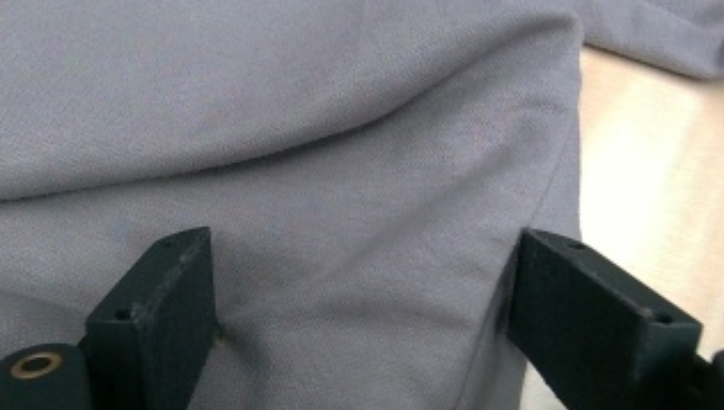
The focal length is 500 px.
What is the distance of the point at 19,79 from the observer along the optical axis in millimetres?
105

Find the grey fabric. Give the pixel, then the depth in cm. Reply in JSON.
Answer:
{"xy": [294, 104], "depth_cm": 10.9}

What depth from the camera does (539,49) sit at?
0.127 metres

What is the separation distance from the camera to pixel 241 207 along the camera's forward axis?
0.101 m

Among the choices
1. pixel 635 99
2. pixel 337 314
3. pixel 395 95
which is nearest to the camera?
pixel 337 314

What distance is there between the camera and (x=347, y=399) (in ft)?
0.285

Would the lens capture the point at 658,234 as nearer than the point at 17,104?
No

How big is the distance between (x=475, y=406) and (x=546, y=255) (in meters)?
0.030

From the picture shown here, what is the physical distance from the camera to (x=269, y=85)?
113mm

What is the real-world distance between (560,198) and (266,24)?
8.0cm

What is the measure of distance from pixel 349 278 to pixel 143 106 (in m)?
0.058

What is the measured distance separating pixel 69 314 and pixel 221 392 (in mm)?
32

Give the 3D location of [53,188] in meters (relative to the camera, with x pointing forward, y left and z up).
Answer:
(0.097, 0.063, 0.003)

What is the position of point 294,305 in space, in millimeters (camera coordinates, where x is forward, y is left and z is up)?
(94, 13, -19)

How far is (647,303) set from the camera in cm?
7.1

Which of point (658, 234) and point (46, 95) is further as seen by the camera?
point (658, 234)

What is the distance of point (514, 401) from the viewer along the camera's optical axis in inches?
3.66

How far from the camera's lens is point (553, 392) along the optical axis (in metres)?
0.094
